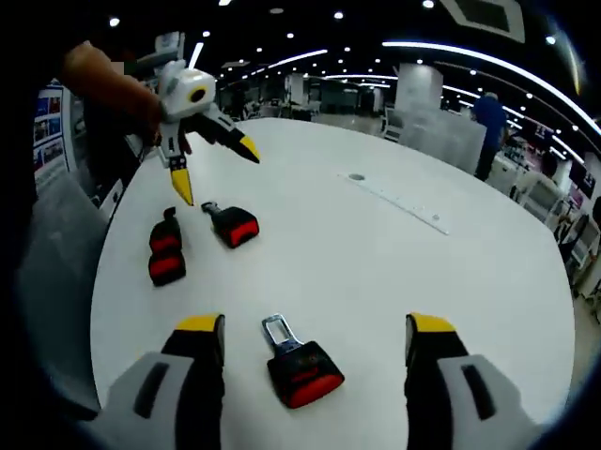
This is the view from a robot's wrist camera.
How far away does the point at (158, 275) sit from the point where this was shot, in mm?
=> 189 mm
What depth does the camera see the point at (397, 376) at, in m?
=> 0.129 m
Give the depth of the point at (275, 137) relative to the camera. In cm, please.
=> 82.4 cm
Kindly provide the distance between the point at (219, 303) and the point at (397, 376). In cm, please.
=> 19.7 cm
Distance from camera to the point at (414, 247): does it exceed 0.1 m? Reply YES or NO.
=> YES
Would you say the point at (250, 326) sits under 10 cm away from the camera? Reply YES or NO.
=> NO
